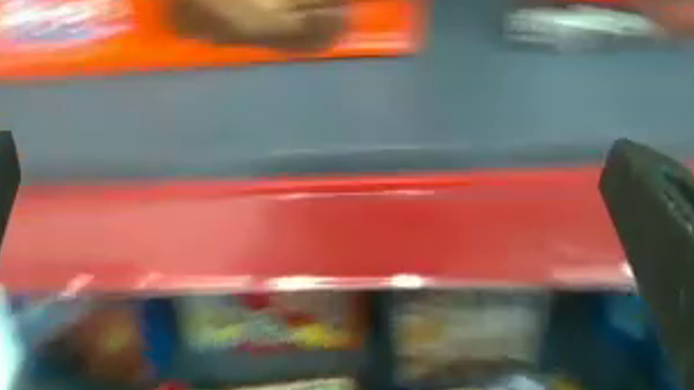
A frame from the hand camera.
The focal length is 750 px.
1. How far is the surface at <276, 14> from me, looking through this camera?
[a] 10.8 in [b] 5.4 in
a
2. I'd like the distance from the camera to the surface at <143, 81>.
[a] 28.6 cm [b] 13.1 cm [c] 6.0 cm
a
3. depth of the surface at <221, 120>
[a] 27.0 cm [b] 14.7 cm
a
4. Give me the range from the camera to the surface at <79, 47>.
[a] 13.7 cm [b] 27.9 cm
b
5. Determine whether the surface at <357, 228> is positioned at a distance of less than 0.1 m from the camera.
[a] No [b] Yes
a
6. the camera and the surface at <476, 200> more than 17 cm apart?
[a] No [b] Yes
b
